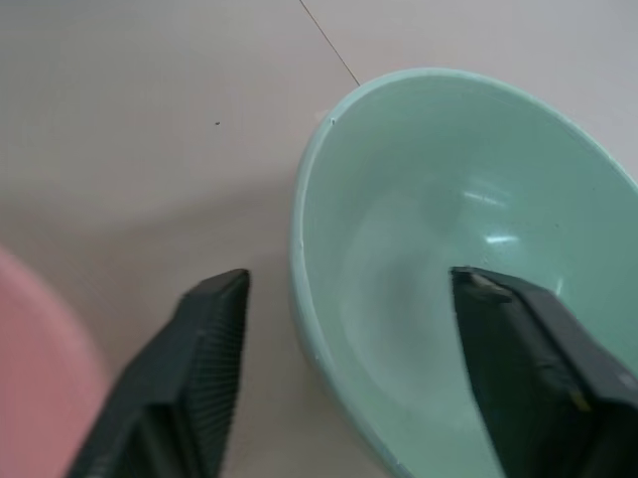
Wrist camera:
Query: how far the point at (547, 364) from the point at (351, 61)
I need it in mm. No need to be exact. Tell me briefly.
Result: It's about 182 mm.
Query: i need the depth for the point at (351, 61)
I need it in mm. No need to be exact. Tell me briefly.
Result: Roughly 204 mm from the viewpoint.
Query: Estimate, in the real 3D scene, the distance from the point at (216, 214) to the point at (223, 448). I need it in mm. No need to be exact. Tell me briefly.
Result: Approximately 85 mm.
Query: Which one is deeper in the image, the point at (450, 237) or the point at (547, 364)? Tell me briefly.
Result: I think the point at (450, 237).
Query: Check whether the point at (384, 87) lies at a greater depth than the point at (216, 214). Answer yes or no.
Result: no
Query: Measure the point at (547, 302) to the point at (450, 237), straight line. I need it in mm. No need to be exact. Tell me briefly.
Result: Close to 87 mm.
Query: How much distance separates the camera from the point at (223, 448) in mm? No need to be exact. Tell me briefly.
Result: I'd say 75 mm.
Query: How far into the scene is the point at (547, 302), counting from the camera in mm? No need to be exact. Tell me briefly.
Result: Estimated at 72 mm.
